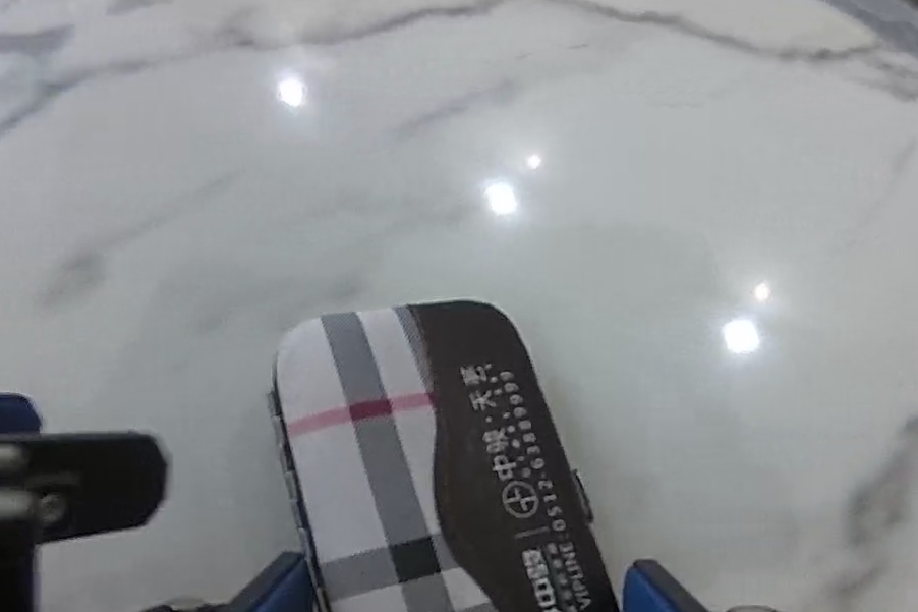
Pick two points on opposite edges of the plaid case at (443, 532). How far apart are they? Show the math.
Real size ≈ 5.2 cm
Edge pixels: (310, 569), (584, 495)
Size in the image = √((584 - 310)² + (569 - 495)²) = 284 px
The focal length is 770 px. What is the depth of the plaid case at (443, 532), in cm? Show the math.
Distance = focal length · real size / size in the image = 770 · 5.2 / 284 = 14.1 cm
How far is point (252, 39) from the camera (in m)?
0.237
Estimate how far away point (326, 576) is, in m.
0.130
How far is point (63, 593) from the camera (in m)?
0.161
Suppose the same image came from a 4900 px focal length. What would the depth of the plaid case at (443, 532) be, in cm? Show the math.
Distance = focal length · real size / size in the image = 4900 · 5.2 / 284 = 89.7 cm
